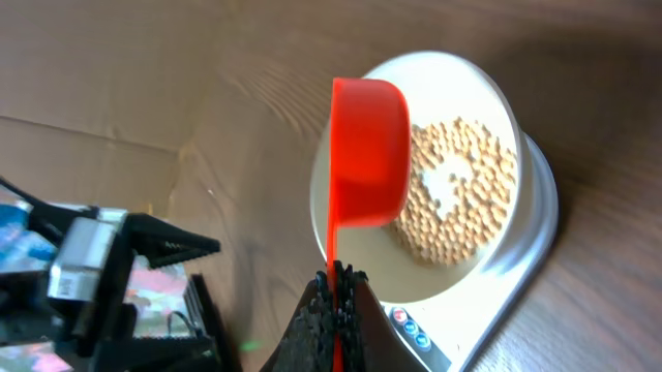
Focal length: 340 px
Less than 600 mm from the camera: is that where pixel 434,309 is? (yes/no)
Yes
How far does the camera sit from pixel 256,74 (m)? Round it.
0.66 m
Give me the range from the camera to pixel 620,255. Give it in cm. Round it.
21 cm
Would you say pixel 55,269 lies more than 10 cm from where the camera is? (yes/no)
Yes
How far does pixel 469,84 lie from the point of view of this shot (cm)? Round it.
20 cm
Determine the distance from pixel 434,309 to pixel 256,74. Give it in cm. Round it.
55 cm
